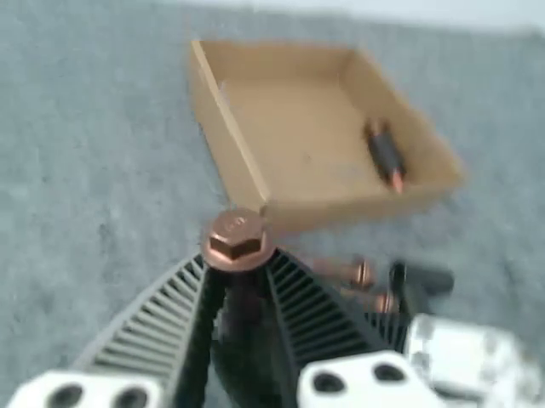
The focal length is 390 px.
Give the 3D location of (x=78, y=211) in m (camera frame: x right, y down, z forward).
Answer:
(-0.096, 0.004, 0.199)

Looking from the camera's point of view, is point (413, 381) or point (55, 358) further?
point (55, 358)

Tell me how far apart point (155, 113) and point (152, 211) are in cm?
8.4

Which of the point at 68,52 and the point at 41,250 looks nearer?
the point at 41,250

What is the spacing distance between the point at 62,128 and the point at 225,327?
17.3 cm

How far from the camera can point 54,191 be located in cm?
20.2

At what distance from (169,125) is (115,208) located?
0.257 ft

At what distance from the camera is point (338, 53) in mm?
323

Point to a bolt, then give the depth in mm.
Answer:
(236,239), 110 mm

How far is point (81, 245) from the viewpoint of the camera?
189 mm

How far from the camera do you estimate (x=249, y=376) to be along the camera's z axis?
12.3 centimetres

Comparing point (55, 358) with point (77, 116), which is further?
point (77, 116)

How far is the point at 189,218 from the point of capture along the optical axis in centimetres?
21.5

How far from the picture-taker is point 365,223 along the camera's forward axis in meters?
0.236

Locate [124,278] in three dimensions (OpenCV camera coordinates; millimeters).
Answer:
(-67, 36, 184)

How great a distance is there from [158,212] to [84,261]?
0.045 m

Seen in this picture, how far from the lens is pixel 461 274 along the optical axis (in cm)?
22.4

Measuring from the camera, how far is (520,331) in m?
0.214
